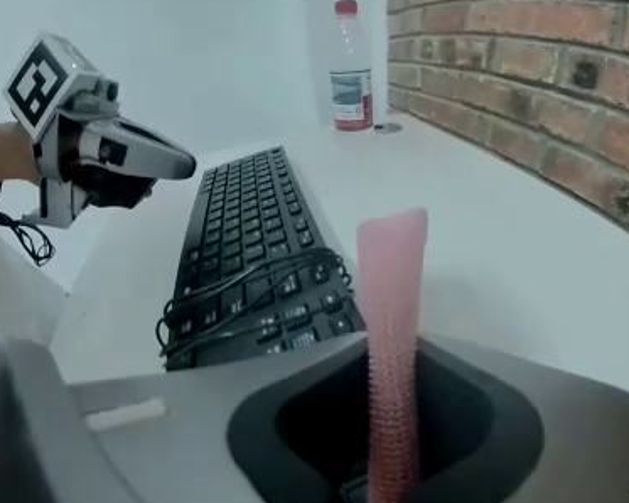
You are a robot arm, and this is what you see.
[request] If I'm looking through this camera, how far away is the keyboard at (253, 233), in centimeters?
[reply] 23.3
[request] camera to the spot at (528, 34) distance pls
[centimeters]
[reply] 16.6
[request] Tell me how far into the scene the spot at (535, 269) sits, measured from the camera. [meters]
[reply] 0.161
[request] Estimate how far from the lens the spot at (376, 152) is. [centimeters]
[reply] 37.8
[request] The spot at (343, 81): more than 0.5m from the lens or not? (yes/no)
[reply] No.
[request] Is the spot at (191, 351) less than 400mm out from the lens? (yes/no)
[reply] Yes.
